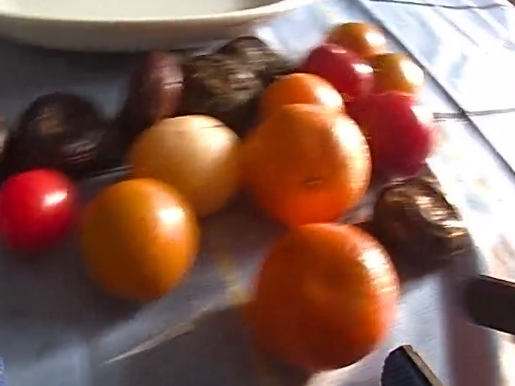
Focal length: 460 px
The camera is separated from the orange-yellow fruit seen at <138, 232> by 13.2 cm.
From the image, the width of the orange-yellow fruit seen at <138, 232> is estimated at 3.7 cm.
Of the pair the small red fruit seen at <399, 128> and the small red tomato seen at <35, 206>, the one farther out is the small red fruit.
